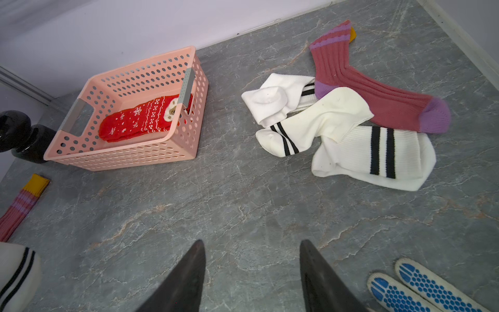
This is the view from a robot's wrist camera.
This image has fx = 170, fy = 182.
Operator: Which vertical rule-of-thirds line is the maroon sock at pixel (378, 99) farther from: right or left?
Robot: left
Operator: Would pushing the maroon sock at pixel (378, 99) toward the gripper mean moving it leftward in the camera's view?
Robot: yes
